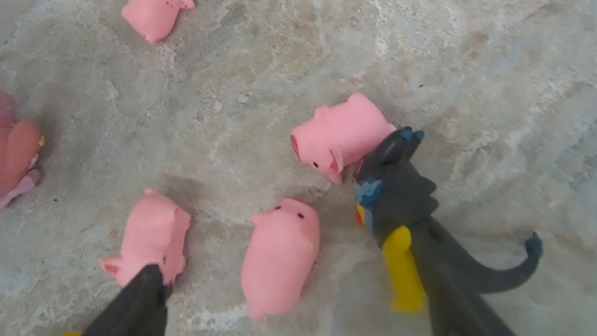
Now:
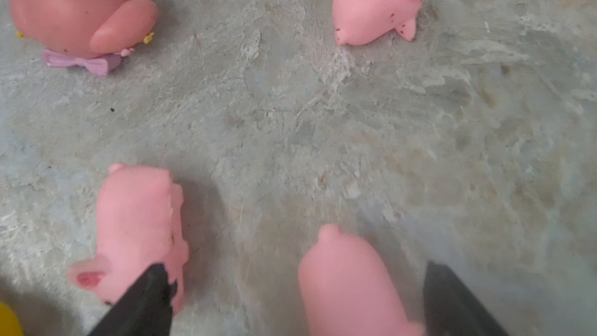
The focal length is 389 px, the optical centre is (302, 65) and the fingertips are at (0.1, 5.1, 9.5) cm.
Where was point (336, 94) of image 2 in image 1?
[176, 70]
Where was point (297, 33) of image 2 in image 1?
[131, 60]
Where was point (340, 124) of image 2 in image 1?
[188, 82]
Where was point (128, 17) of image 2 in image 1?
[18, 138]
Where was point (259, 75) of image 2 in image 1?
[126, 102]
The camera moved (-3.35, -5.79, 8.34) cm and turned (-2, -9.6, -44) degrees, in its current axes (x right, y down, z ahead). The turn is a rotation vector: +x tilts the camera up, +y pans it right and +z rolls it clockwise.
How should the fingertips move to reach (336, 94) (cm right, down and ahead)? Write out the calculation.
Match in image 1: (176, 70)
Lens distortion: small
Corrected for the turn = (176, 70) rotated by (2, 9.6, 44) degrees = (274, -5)
Disparity in y = -5 - 94 = -99 px
Pixels from centre = -5 - 65 = -70 px
Depth = (focal length * move down - pixels from centre * move ahead) / disparity = (389 * (-5.79) - (-70) * 8.34) / (-99) = (-2252.31 - (-583.8)) / (-99) = -1668.51 / (-99) = 16.9 cm
Right of the camera = (x - centre x) * depth / focal length = (336 - 302) * 16.9 / 389 = 1.5 cm
Down from the camera = (y - centre y) * depth / focal length = (94 - 65) * 16.9 / 389 = 1.3 cm
Offset = (right, down, depth) - fingertips = (1.5, 1.3, 16.9) - (0.1, 5.1, 9.5) = (1.4, -3.8, 7.4) cm
Between the fingers? no
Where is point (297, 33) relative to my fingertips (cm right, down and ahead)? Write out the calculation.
Match in image 1: (131, 60)
Lens distortion: small
Corrected for the turn = (131, 60) rotated by (2, 9.6, 44) degrees = (251, -41)
Disparity in y = -41 - 33 = -74 px
Pixels from centre = -41 - 65 = -106 px
Depth = (focal length * move down - pixels from centre * move ahead) / disparity = (389 * (-5.79) - (-106) * 8.34) / (-74) = (-2252.31 - (-884.04)) / (-74) = -1368.27 / (-74) = 18.5 cm
Right of the camera = (x - centre x) * depth / focal length = (297 - 302) * 18.5 / 389 = -0.2 cm
Down from the camera = (y - centre y) * depth / focal length = (33 - 65) * 18.5 / 389 = -1.5 cm
Offset = (right, down, depth) - fingertips = (-0.2, -1.5, 18.5) - (0.1, 5.1, 9.5) = (-0.3, -6.6, 9.0) cm
Between the fingers? no
